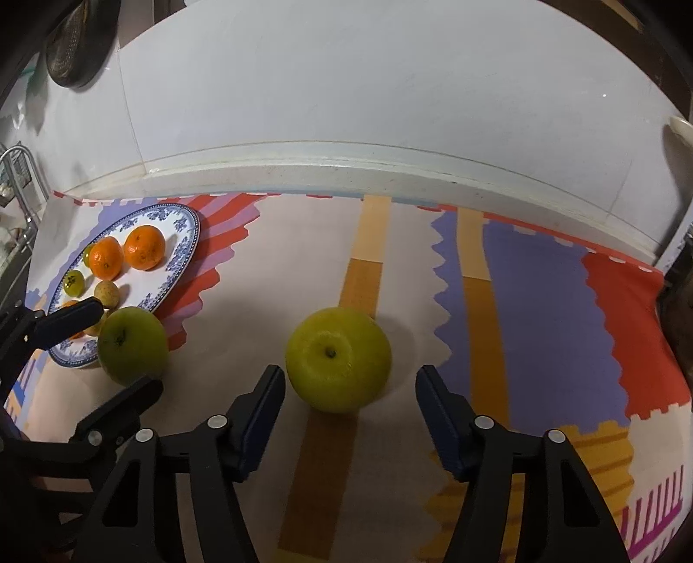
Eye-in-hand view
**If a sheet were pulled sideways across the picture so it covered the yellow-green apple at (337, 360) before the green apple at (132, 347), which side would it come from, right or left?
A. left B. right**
B

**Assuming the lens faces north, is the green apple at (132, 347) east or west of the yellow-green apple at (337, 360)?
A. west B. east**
A

